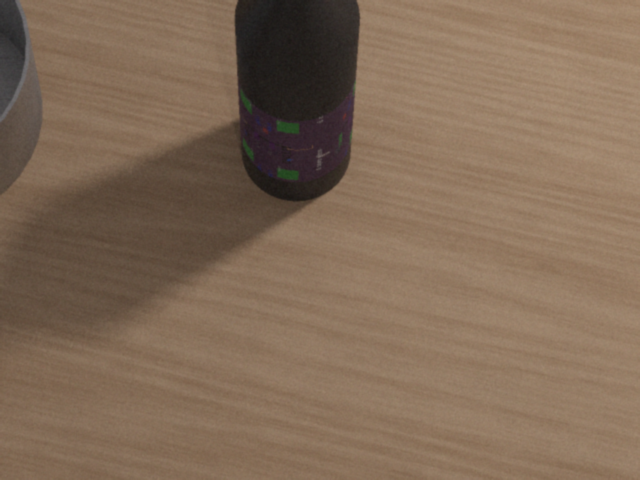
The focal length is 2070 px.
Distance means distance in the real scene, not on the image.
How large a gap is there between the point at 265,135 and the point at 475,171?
0.203 meters

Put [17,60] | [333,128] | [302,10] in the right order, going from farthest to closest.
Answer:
[17,60] → [333,128] → [302,10]

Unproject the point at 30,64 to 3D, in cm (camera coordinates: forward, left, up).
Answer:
(156.7, 22.0, 13.3)

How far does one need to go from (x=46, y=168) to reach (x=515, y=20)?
1.323ft

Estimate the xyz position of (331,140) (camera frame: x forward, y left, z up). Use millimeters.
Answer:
(1554, -9, 75)

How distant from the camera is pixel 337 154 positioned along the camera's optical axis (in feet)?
5.218

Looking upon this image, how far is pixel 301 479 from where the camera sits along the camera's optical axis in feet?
5.128

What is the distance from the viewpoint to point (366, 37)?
5.568ft

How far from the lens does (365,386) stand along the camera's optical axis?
159.0 centimetres

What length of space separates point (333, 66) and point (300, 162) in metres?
0.153

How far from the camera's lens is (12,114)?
1555 mm

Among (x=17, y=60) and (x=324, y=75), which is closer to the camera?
(x=324, y=75)

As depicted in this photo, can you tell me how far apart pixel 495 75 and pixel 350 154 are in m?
0.141

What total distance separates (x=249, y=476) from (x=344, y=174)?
0.848 feet

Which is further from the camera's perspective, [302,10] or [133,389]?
[133,389]

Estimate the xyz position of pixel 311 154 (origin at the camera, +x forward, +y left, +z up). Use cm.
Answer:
(156.0, 0.6, 6.5)

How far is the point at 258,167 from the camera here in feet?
5.276

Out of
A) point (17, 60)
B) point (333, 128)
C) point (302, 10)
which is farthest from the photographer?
point (17, 60)

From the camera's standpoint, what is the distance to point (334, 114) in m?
1.512

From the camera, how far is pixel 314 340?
5.258ft

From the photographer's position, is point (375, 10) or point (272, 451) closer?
point (272, 451)

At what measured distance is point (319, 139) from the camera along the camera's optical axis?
1539mm

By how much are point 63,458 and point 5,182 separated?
22.7cm
